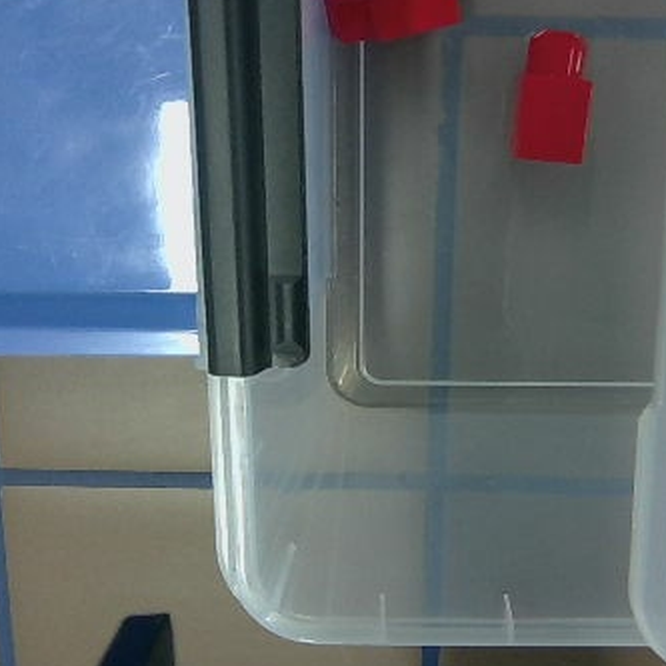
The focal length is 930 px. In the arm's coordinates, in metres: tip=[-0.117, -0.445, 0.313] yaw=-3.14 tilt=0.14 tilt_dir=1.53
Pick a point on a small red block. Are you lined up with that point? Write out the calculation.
Small red block: pixel (555, 105)
Where the gripper would land: (408, 257)
Offset right in the picture ≈ 0.065 m
Offset up in the picture ≈ 0.076 m
Picture right, in the arm's axes = (cos(yaw), sin(yaw)) = (cos(-3.14), sin(-3.14)) = (-1.000, -0.002)
Picture up, in the arm's axes = (-sin(yaw), cos(yaw)) = (0.002, -1.000)
Move = offset right × picture right + offset up × picture up = 0.065 × (-1.000, -0.002) + 0.076 × (0.002, -1.000) = (-0.065, -0.076) m
Goal = tip + move = (-0.117, -0.445) + (-0.065, -0.076) = (-0.182, -0.521) m
Distance to move = √((-0.065)² + (-0.076)²) = 0.100 m
Lined up (within 0.02 m)? 0.100 ≥ 0.02, so no
